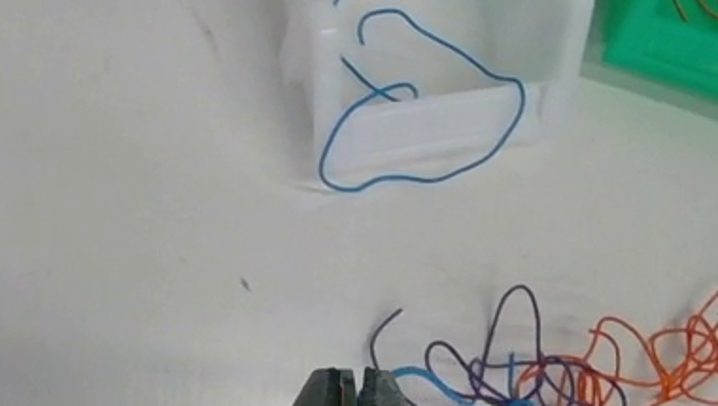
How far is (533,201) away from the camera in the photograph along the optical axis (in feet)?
1.345

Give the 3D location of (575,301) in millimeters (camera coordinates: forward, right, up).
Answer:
(400, 107, -49)

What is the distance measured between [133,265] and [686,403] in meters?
0.275

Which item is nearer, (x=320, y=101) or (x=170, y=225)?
(x=320, y=101)

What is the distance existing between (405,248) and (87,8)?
7.21 inches

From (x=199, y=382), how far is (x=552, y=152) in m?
0.208

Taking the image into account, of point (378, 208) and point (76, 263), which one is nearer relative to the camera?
point (76, 263)

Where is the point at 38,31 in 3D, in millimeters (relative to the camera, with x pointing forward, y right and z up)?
(380, -144, 77)

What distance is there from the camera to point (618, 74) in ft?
1.439

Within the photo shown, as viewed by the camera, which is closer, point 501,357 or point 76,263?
point 76,263

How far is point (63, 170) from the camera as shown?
1.200 feet

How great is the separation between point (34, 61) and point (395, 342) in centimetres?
20.6

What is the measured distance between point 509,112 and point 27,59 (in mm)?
217

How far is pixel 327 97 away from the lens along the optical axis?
339 mm

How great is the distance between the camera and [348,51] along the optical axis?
0.406 m

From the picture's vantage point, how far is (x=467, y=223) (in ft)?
1.310

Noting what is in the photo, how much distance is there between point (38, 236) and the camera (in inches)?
14.02

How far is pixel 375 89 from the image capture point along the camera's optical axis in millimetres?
402

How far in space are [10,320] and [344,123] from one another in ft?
0.537

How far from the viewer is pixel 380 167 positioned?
0.397 metres

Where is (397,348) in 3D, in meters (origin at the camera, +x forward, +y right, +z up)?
(0.376, 0.018, -0.068)
